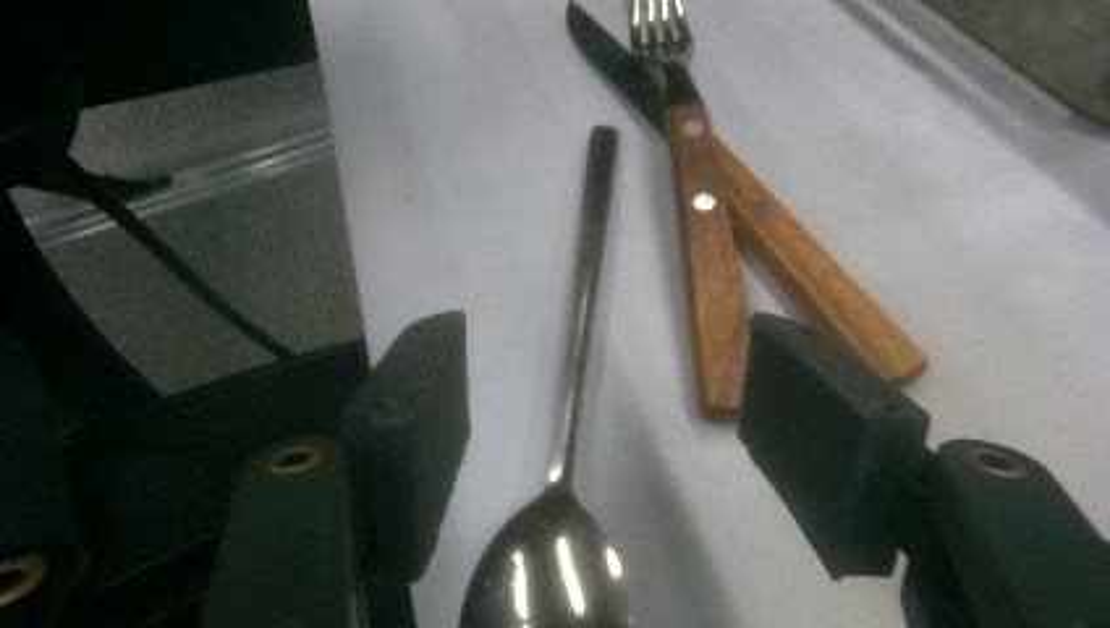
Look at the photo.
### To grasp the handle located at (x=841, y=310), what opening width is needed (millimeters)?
14 mm

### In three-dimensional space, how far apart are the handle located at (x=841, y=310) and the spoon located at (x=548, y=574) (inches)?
3.9 in

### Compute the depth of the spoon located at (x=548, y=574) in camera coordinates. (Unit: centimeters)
11.8 cm

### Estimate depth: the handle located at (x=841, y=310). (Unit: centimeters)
14.9 cm

